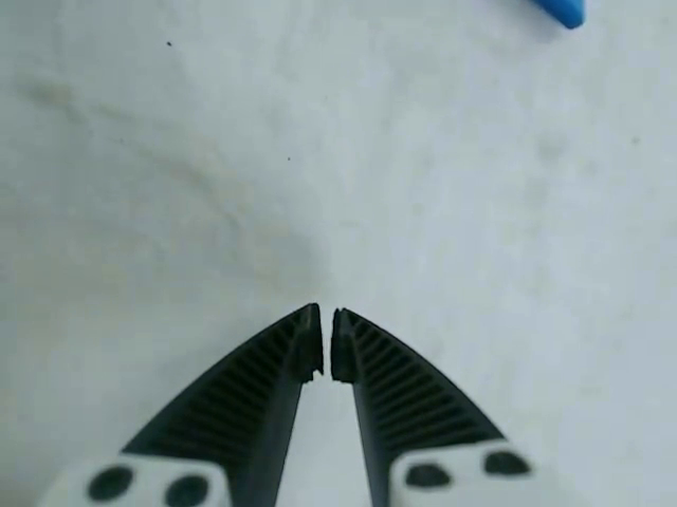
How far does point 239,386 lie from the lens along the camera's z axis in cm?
9.8

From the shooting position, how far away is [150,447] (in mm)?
83

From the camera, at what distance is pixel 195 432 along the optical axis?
0.086 m

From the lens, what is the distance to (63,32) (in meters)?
0.114

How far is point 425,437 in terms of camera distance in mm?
86

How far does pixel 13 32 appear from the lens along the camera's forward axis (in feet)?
0.359
